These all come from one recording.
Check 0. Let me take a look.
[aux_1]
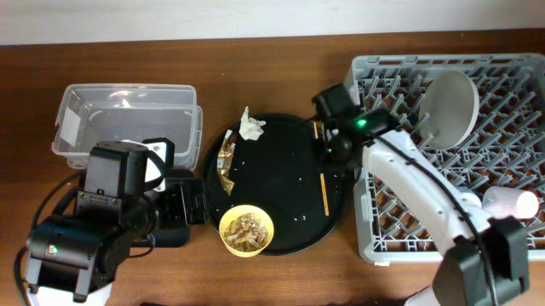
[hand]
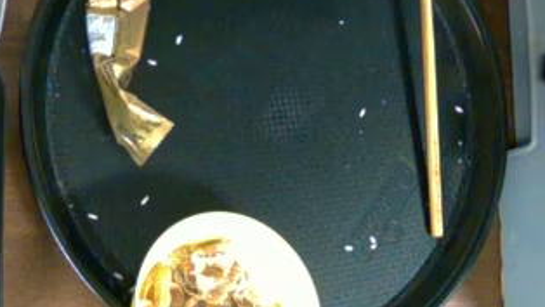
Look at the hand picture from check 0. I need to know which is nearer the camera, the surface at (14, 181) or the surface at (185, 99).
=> The surface at (14, 181).
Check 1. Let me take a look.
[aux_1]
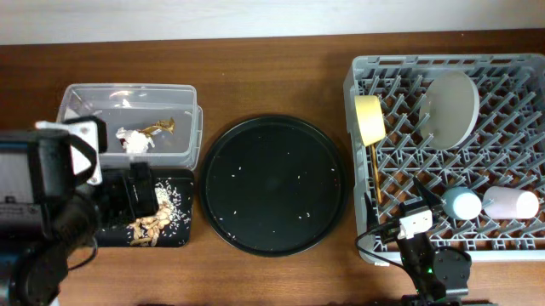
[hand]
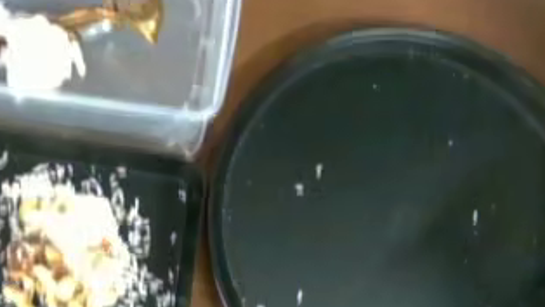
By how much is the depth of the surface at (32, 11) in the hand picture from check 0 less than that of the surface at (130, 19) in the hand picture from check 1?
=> 6.0 inches.
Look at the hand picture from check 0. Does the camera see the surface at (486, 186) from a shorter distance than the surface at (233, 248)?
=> No.
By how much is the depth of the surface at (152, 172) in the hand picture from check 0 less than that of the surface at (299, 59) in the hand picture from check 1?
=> 6.3 inches.
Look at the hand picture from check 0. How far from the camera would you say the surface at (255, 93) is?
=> 16.3 inches.
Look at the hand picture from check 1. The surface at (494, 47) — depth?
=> 23.6 inches.
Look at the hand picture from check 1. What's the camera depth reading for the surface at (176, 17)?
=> 20.9 inches.
